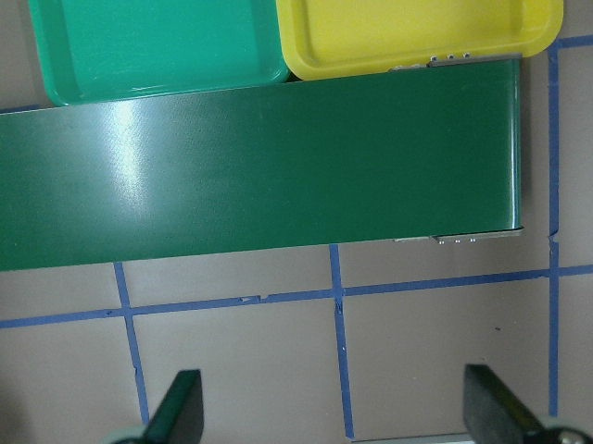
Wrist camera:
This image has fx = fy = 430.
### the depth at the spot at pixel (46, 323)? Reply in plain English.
Looks like 51.2 centimeters.

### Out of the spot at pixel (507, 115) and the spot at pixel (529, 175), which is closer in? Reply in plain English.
The spot at pixel (507, 115) is closest.

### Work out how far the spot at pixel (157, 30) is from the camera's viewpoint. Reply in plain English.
Roughly 44.3 centimeters from the viewpoint.

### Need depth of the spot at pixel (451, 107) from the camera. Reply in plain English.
38.0 centimeters or so.

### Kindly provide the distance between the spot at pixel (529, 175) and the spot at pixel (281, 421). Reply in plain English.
Approximately 40.1 centimeters.

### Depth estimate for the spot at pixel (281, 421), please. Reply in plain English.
It's roughly 52.4 centimeters from the lens.

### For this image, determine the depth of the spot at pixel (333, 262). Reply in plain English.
Estimated at 48.3 centimeters.

